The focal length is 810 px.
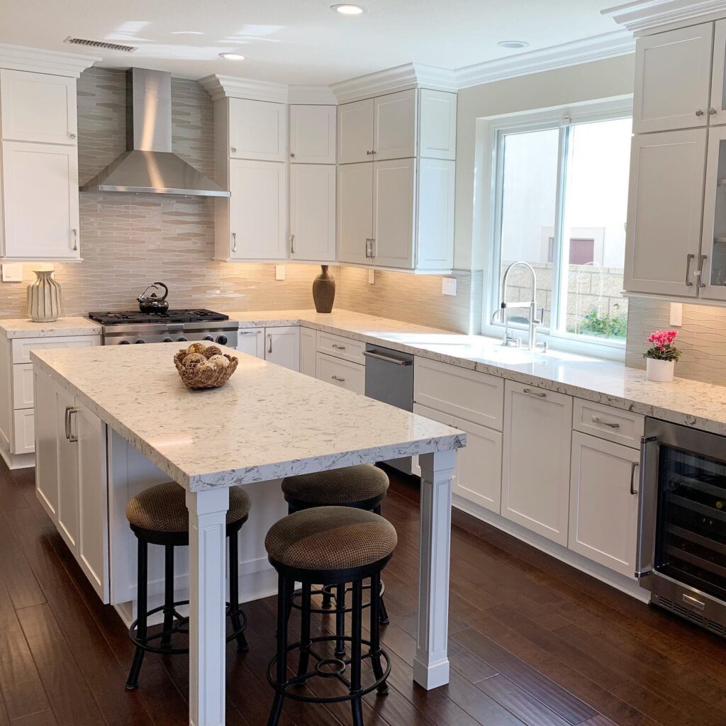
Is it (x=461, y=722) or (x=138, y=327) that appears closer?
(x=461, y=722)

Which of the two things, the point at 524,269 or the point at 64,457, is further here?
the point at 524,269

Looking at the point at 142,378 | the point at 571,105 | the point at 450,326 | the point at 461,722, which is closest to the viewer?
the point at 461,722

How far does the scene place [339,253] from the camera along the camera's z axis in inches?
239

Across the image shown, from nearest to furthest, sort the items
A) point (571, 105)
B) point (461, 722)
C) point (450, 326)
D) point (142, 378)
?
point (461, 722)
point (142, 378)
point (571, 105)
point (450, 326)

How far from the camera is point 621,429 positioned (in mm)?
3457

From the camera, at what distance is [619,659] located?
2.99 m

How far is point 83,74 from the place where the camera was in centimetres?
548

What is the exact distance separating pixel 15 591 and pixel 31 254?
98.9 inches

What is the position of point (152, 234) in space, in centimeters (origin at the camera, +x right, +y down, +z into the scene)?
(-155, -95, 593)

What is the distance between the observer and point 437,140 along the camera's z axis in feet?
17.4

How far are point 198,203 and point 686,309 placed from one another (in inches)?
146

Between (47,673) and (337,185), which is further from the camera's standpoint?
(337,185)

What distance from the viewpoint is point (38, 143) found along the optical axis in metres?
5.13

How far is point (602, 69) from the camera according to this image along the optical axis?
428 centimetres

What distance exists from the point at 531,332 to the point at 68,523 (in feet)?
8.87

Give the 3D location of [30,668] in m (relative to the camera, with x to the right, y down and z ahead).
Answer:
(-1.17, 1.08, 2.85)

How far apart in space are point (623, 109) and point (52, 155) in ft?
11.5

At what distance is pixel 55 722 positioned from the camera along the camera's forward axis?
2541mm

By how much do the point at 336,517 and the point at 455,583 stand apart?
49.4 inches

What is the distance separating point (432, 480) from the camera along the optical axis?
8.41 feet

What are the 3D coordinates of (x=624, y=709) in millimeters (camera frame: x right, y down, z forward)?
(865, 1147, 2666)

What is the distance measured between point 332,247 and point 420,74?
152 centimetres
